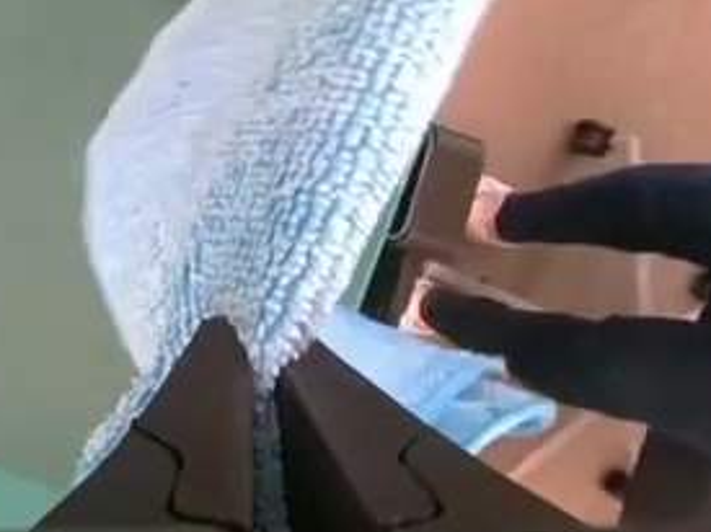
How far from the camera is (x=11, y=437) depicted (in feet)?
0.968

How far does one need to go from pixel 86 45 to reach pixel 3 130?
0.043m

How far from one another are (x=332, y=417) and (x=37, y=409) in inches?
9.86

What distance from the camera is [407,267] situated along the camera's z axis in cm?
30.9

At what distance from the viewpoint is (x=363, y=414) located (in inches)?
3.14

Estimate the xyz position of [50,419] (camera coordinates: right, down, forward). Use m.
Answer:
(-0.114, 0.058, 0.301)

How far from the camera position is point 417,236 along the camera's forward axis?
0.307 m

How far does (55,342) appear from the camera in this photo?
298 mm

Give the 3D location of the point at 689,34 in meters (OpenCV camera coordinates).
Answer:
(0.464, -0.334, 1.298)

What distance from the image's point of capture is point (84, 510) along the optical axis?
60 mm

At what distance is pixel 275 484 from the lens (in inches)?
3.58

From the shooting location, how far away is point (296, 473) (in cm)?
8.3

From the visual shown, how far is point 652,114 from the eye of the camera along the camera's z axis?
1296 millimetres

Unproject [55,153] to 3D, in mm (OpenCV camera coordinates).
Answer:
(-108, -41, 288)
